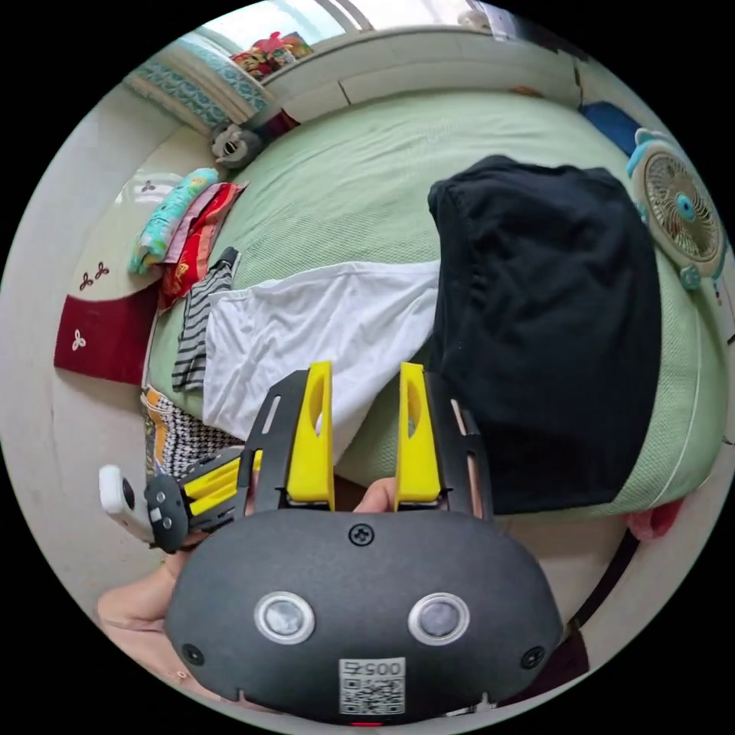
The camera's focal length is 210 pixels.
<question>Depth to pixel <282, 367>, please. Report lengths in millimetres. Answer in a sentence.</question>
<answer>Pixel <282, 367> sits 355mm from the camera.</answer>
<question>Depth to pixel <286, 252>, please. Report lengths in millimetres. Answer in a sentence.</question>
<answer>Pixel <286, 252> sits 393mm from the camera.</answer>
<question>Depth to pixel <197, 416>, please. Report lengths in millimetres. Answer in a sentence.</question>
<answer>Pixel <197, 416> sits 508mm from the camera.</answer>
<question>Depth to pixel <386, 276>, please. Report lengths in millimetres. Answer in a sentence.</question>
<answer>Pixel <386, 276> sits 295mm from the camera.</answer>
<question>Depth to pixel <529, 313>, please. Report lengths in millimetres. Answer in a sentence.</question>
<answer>Pixel <529, 313> sits 124mm from the camera.</answer>
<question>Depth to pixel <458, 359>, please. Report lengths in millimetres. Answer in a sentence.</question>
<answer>Pixel <458, 359> sits 139mm from the camera.</answer>
